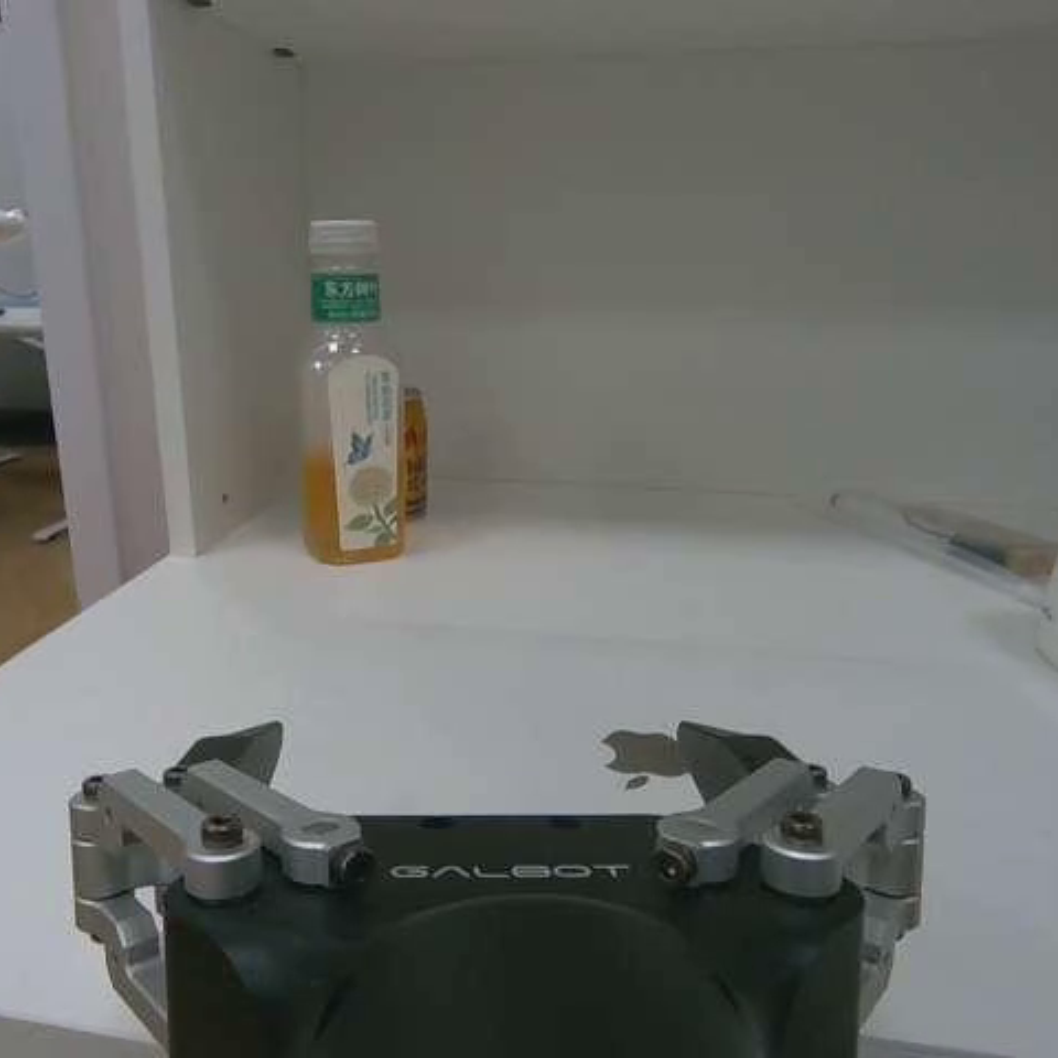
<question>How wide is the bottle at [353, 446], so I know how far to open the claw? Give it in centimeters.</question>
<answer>About 5.8 centimeters</answer>
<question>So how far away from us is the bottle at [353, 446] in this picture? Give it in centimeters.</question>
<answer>About 51.9 centimeters</answer>
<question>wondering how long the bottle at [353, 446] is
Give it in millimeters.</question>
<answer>About 201 millimeters</answer>
